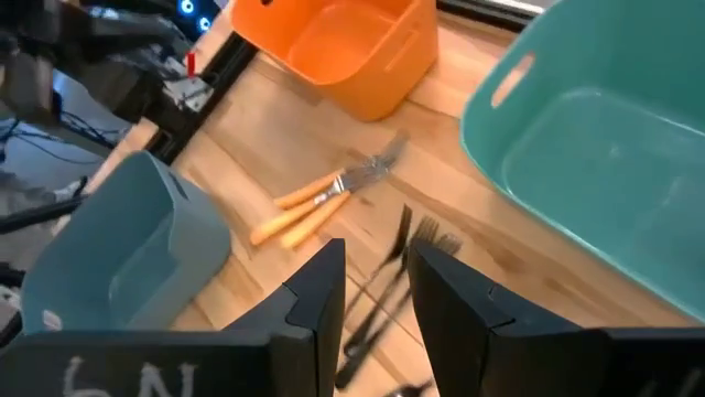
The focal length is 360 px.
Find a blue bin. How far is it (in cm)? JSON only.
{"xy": [138, 251], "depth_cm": 58.4}
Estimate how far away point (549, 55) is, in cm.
32.6
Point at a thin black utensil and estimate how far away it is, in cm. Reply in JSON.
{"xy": [404, 224], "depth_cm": 41.4}
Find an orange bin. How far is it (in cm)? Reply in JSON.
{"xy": [358, 44], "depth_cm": 53.7}
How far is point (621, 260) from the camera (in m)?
0.311
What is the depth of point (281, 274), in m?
0.464
